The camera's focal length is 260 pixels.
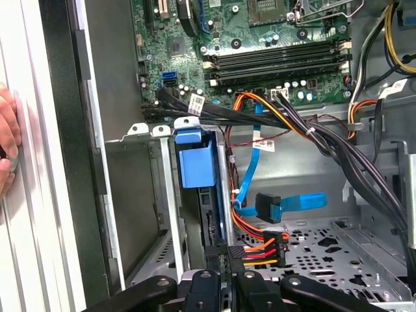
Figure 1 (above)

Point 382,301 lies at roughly 17.5 centimetres from the camera.
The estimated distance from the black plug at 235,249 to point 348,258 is 14.9 centimetres.
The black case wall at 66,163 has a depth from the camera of 16.6 centimetres.
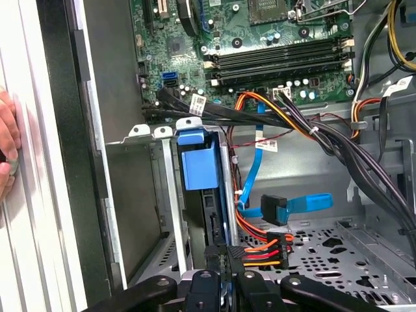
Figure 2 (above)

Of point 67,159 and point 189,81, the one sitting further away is point 189,81.
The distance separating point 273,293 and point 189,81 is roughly 25.5 centimetres.
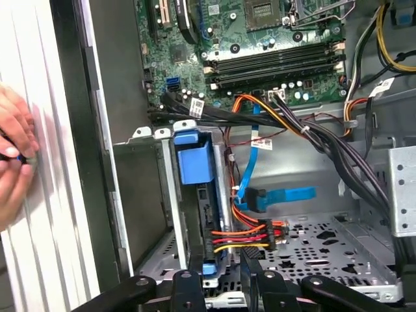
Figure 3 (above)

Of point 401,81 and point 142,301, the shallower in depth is point 142,301.
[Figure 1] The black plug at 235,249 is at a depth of 14.8 centimetres.
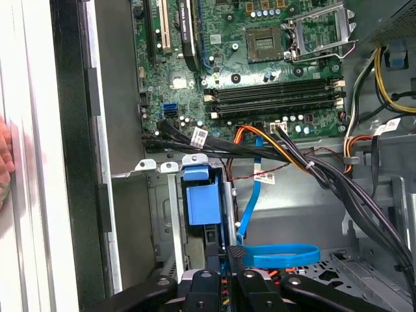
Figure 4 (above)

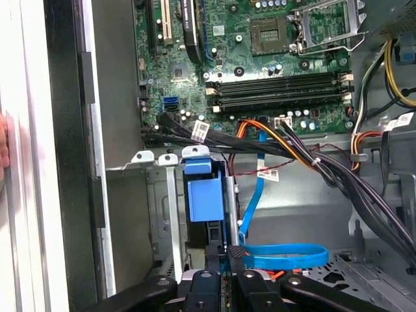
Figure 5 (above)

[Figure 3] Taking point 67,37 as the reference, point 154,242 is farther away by 10.8 centimetres.
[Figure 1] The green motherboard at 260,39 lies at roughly 29.5 centimetres from the camera.
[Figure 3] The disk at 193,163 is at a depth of 19.3 centimetres.
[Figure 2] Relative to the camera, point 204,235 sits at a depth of 17.9 centimetres.
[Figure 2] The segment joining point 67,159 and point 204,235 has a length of 10.3 centimetres.
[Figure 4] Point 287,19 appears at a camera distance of 30.4 centimetres.
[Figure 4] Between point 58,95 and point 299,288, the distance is 17.2 centimetres.
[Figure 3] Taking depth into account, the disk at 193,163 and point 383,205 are 15.3 centimetres apart.
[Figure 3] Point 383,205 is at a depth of 20.2 centimetres.
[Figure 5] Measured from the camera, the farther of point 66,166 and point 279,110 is point 279,110.
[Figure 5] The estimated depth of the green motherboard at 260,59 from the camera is 29.7 centimetres.
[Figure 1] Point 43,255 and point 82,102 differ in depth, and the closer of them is point 82,102.
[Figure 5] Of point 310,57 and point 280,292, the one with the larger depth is point 310,57.
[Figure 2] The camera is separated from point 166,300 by 10.3 centimetres.
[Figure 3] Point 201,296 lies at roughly 9.4 centimetres from the camera.
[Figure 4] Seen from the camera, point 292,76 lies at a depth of 30.7 centimetres.
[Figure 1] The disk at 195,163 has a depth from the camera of 17.4 centimetres.
